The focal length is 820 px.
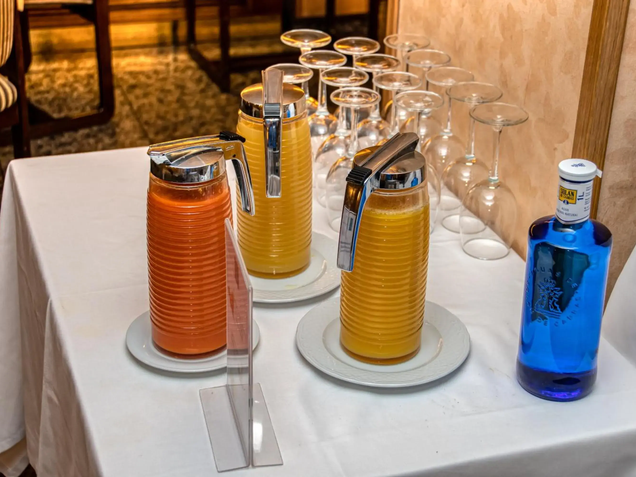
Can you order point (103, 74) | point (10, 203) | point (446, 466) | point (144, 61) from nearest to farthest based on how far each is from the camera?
1. point (446, 466)
2. point (10, 203)
3. point (103, 74)
4. point (144, 61)

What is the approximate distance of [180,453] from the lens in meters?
0.81

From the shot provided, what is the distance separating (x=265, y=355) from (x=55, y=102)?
3.17m

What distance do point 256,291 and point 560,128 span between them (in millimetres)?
505

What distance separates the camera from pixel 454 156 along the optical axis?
53.4 inches

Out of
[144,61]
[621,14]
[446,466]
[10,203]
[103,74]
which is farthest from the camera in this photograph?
[144,61]

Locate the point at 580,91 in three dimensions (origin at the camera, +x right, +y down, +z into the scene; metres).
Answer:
(0.36, -0.20, 1.13)

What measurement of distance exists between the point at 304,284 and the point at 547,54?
502 mm

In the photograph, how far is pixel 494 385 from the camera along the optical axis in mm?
925

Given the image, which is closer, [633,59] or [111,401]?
[111,401]

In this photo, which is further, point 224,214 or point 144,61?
point 144,61

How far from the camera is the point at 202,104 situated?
3901 mm

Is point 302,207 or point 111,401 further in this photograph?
point 302,207

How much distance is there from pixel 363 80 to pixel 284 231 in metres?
0.33

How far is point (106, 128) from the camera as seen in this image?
3630 millimetres

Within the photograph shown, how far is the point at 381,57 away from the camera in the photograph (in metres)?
1.39

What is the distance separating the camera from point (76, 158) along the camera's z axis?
1.51 metres

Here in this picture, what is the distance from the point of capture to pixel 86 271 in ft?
3.73

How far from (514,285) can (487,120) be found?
9.2 inches

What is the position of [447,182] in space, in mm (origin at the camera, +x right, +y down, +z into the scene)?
(230, -100, 1448)

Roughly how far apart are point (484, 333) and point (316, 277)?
0.24 meters

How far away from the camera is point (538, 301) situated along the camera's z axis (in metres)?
0.86

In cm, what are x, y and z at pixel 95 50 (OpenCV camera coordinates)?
(-122, -103, 446)
